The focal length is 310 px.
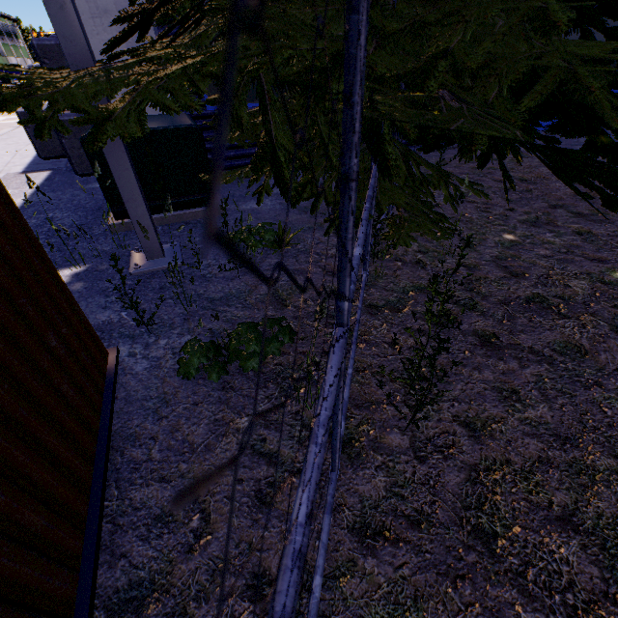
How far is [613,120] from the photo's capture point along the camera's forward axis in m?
1.50

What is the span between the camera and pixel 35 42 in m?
5.21

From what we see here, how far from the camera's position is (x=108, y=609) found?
131 centimetres

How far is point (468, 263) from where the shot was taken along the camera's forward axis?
3.43m

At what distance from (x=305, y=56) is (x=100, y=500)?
2343 millimetres

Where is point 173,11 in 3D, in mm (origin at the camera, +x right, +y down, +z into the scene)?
(-784, -1721, 1785)

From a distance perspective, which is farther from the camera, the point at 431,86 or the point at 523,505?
the point at 523,505

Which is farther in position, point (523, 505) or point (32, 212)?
point (32, 212)

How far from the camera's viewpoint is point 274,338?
2.38m

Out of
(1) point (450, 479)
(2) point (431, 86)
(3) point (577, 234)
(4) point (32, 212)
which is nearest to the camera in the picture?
(2) point (431, 86)

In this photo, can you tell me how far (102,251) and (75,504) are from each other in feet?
9.82

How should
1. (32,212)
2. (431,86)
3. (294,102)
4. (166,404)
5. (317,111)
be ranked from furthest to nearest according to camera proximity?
1. (32,212)
2. (294,102)
3. (317,111)
4. (166,404)
5. (431,86)

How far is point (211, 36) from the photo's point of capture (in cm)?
240

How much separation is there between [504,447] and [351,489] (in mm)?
943

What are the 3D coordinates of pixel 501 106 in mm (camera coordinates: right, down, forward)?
(934, -981, 1498)

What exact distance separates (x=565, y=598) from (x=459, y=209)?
174 inches

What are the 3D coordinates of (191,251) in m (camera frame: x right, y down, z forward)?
(-1.35, -0.66, 3.56)

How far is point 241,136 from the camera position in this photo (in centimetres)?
249

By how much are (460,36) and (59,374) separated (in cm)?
258

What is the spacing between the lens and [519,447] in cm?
180

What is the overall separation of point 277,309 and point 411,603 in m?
2.13

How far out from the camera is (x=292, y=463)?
5.80 feet

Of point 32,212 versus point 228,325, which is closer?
point 228,325
